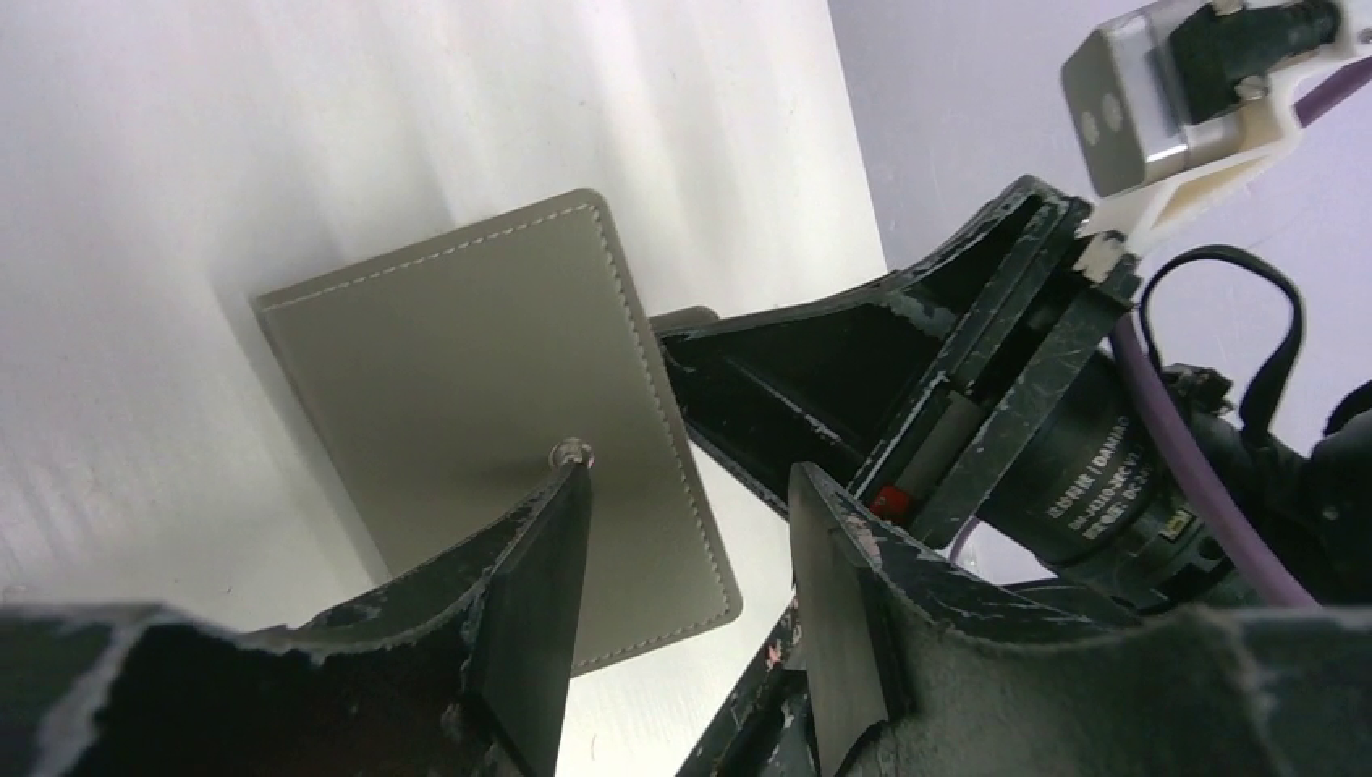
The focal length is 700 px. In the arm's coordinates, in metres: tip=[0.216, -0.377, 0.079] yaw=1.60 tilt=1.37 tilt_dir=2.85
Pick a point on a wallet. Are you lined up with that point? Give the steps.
Wallet: pixel (470, 352)
Where the gripper would land if it went straight down: (668, 480)
Offset right in the image ≈ -0.039 m
Offset up in the image ≈ 0.022 m
Image right, in the arm's axes = (cos(yaw), sin(yaw)) = (cos(1.60), sin(1.60)) = (-0.029, 1.000)
Image up, in the arm's axes = (-sin(yaw), cos(yaw)) = (-1.000, -0.029)
Move = offset right × image right + offset up × image up = -0.039 × (-0.029, 1.000) + 0.022 × (-1.000, -0.029) = (-0.021, -0.040) m
Target = tip + move = (0.216, -0.377) + (-0.021, -0.040) = (0.195, -0.417) m
Distance to move = √((-0.021)² + (-0.040)²) = 0.045 m
Lined up (within 0.02 m)? 0.045 ≥ 0.02, so no
